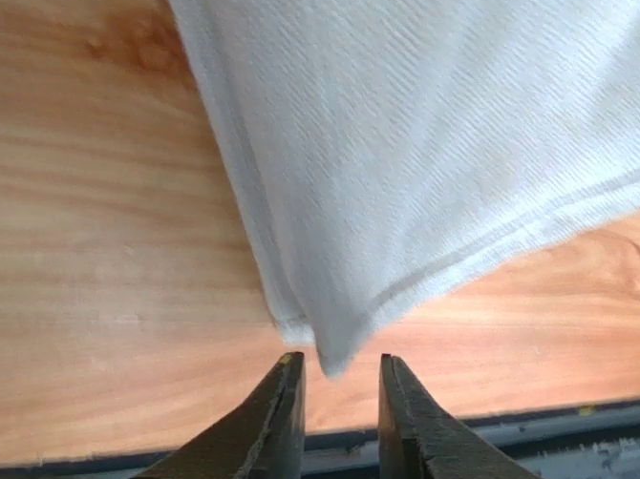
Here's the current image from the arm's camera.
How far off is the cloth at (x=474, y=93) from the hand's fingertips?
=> ~6.9cm.
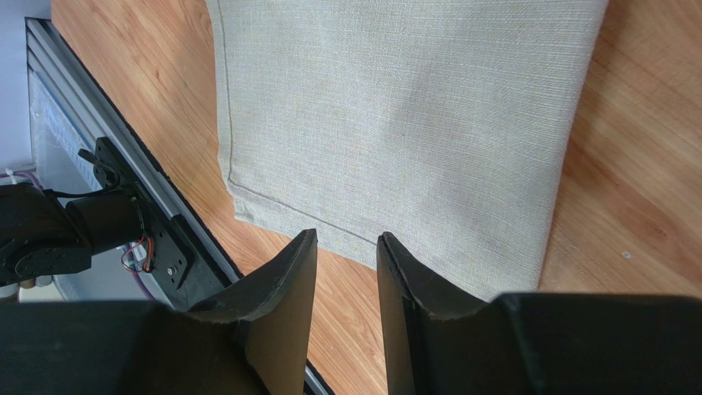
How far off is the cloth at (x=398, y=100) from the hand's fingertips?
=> ~9.2cm.
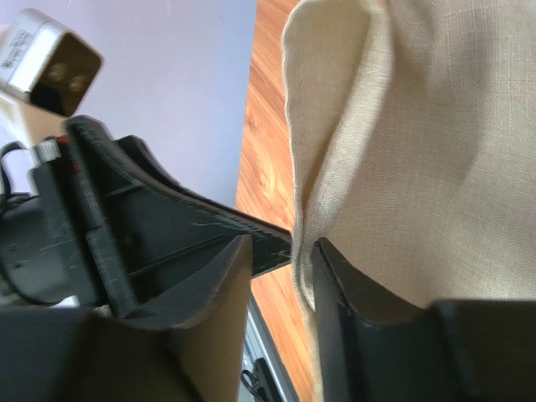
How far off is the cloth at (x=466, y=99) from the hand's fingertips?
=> ~9.3cm.
